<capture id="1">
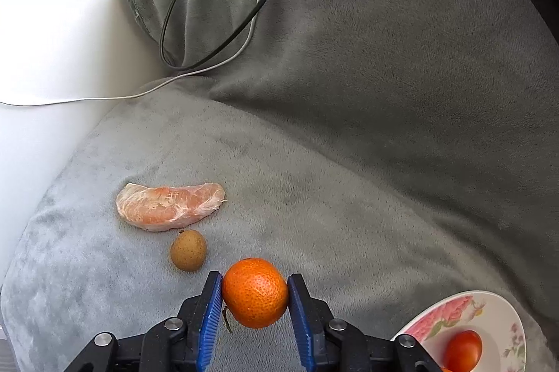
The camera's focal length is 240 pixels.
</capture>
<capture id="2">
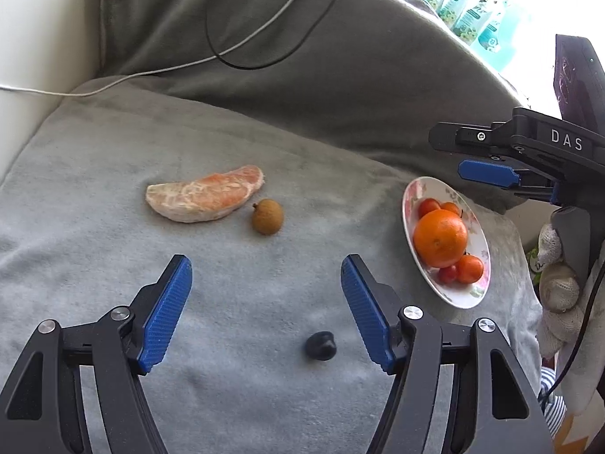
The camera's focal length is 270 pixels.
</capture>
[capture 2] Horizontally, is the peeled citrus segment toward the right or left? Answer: left
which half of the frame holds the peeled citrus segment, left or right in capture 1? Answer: left
